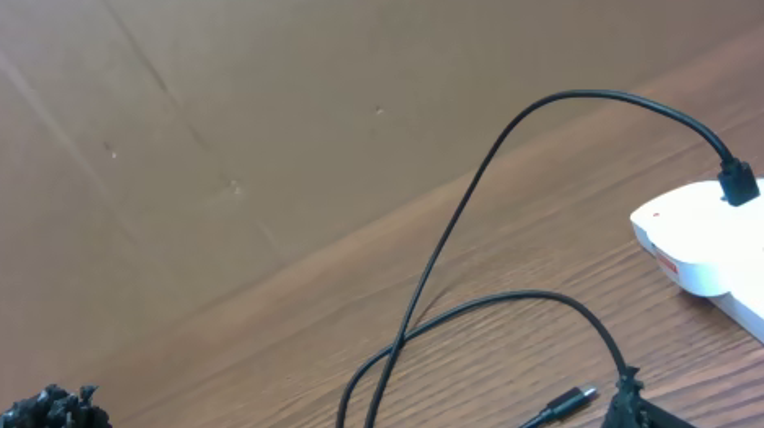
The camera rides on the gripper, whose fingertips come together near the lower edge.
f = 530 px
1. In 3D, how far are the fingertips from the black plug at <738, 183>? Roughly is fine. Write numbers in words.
twenty-seven centimetres
